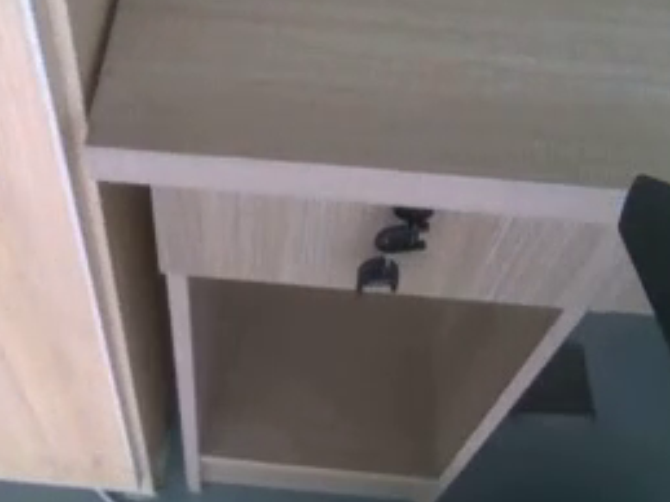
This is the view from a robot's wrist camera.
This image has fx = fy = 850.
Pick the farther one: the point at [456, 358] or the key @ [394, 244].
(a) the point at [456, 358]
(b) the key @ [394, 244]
a
